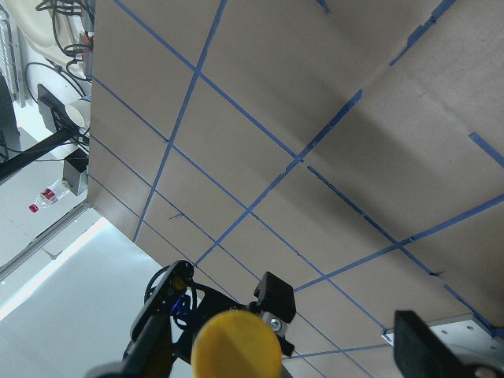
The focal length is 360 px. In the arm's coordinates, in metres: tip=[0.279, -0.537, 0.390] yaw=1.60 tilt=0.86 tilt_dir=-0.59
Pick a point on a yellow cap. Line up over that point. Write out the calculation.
Yellow cap: at (235, 346)
Where the gripper would land: (460, 35)
Error right in the image ≈ -0.013 m
Error up in the image ≈ -0.009 m
Image right, in the arm's axes = (cos(yaw), sin(yaw)) = (cos(1.60), sin(1.60)) = (-0.029, 1.000)
Image up, in the arm's axes = (-sin(yaw), cos(yaw)) = (-1.000, -0.029)
Move = error right × image right + error up × image up = -0.013 × (-0.029, 1.000) + (-0.009) × (-1.000, -0.029) = (0.009, -0.013) m
New position = tip + move = (0.279, -0.537) + (0.009, -0.013) = (0.288, -0.550) m
Distance to move = √(0.009² + (-0.013)²) = 0.016 m
Already lined up (within 0.02 m)? 0.016 < 0.02, so yes
